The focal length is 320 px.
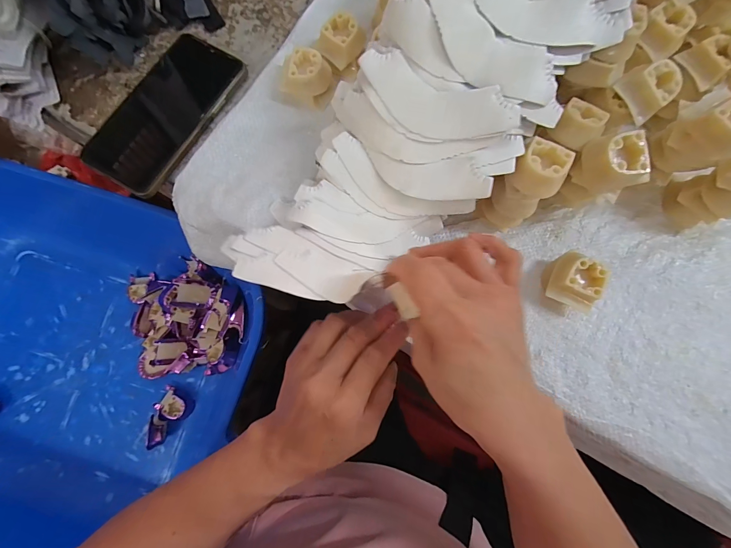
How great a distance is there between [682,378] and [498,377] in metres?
0.227

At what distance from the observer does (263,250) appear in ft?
0.739

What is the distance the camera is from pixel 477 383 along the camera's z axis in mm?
165

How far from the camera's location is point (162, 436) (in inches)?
19.52

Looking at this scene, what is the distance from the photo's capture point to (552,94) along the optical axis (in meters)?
0.227

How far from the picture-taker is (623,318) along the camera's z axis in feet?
0.927

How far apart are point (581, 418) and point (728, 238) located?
8.62 inches

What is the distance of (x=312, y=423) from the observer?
20.8cm

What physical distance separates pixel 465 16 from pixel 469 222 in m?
0.152

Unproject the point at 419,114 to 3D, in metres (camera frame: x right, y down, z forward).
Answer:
(0.039, -0.115, 0.233)

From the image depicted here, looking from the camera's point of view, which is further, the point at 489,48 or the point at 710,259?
the point at 710,259

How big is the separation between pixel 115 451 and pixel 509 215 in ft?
2.118

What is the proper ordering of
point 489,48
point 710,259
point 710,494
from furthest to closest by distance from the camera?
1. point 710,259
2. point 710,494
3. point 489,48

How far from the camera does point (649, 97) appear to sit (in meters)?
0.242

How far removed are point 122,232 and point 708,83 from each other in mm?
733

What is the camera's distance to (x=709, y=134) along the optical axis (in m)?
0.224

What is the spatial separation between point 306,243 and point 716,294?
363mm

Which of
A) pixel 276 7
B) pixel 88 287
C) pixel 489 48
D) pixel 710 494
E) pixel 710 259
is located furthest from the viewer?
pixel 88 287

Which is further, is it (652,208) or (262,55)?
(262,55)

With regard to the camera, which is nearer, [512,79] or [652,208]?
[512,79]

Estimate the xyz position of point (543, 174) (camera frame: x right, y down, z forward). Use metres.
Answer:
(0.124, -0.069, 0.224)

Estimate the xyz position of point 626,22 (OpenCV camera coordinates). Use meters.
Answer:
(0.181, -0.174, 0.222)

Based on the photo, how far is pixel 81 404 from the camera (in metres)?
0.506
